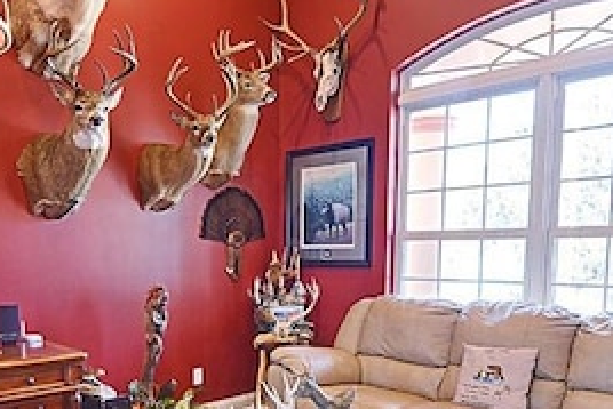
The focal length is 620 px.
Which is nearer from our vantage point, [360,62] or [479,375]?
[479,375]

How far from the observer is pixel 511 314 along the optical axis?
3.59 meters

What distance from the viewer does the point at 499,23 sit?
4187 millimetres

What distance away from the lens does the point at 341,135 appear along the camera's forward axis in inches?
189

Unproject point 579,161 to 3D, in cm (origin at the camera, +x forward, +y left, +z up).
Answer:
(392, -154, 21)

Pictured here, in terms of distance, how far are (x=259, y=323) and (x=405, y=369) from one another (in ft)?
3.99

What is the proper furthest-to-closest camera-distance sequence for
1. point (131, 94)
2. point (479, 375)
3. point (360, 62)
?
1. point (360, 62)
2. point (131, 94)
3. point (479, 375)

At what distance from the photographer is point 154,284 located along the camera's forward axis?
408 cm

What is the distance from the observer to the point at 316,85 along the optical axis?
4.87 m

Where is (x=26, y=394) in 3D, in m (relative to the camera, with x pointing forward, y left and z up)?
(2.71, 1.34, -0.90)

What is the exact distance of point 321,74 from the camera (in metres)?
4.74

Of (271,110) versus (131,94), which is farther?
(271,110)

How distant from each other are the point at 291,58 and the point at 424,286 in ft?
6.43

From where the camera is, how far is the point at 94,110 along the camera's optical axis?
10.4 feet

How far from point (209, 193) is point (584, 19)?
2.51 meters

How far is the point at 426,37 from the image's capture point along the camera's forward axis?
14.5 feet

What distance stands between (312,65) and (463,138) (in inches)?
51.4

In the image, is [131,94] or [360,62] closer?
[131,94]

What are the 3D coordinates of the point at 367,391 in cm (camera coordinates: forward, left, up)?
(359, -34, -111)

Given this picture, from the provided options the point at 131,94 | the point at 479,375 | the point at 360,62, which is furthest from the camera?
the point at 360,62

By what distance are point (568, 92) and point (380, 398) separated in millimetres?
2085

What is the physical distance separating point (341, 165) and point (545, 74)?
55.9 inches

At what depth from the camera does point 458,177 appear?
14.4 feet
